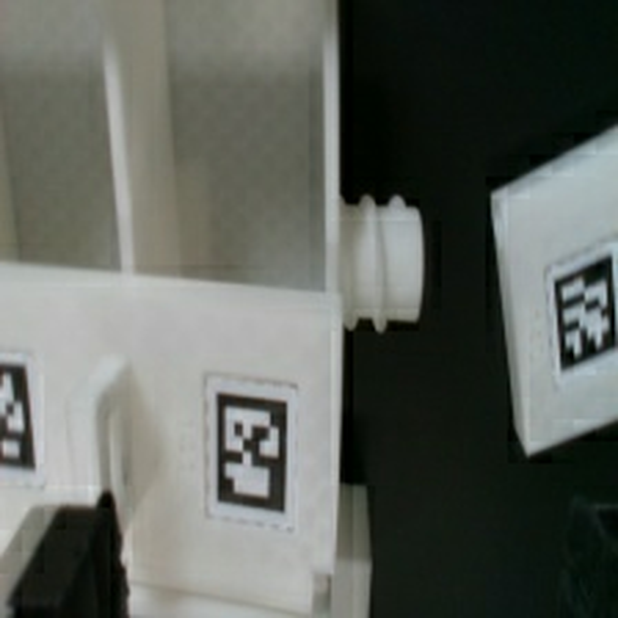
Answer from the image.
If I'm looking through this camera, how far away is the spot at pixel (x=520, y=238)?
roughly 15.3 centimeters
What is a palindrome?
A palindrome is a word or phrase that reads the same forwards and backwards, such as "level".
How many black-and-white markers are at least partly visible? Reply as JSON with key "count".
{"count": 3}
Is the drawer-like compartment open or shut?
It is open, with its inside visible from above.
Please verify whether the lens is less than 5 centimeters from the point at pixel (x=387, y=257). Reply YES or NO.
NO
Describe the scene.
A white drawer-like unit with a handle and a divided interior sits on the left against a dark surface, with a short ribbed cylinder beside it. Another white block-like object is partly in view on the right. Black-and-white square-patterned markers are stuck on the white objects, and dark gripper parts show at the bottom edge.
